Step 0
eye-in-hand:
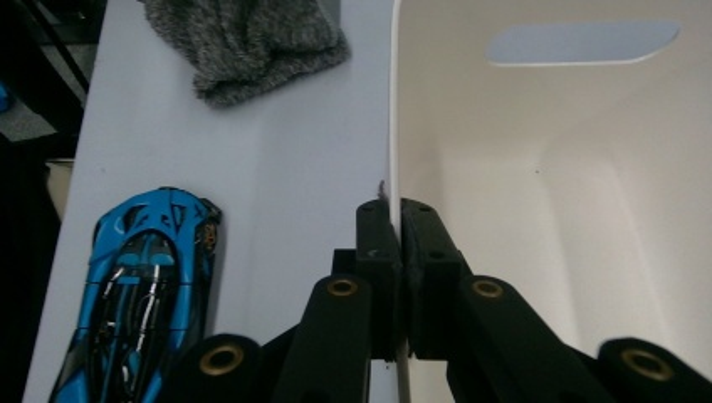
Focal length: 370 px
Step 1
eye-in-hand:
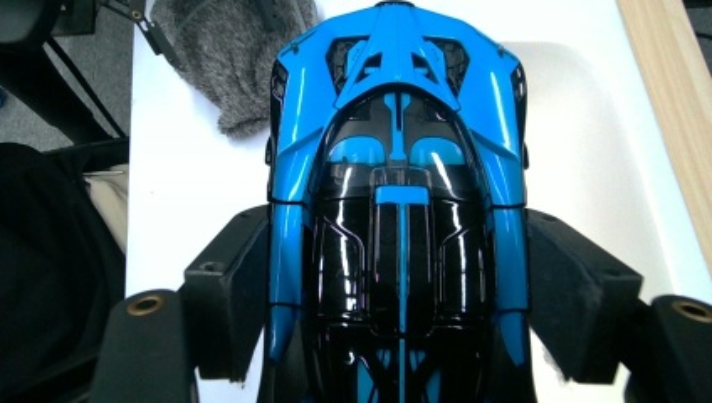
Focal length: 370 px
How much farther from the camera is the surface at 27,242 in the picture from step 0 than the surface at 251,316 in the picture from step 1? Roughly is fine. 0.24 meters.
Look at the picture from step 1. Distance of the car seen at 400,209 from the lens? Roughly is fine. 0.08 meters.
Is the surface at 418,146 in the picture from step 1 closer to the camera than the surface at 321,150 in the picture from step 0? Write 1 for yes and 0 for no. 1
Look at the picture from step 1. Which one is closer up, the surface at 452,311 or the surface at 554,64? The surface at 452,311.
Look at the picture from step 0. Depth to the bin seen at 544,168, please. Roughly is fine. 0.25 meters.
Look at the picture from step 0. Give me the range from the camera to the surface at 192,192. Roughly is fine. 0.25 meters.
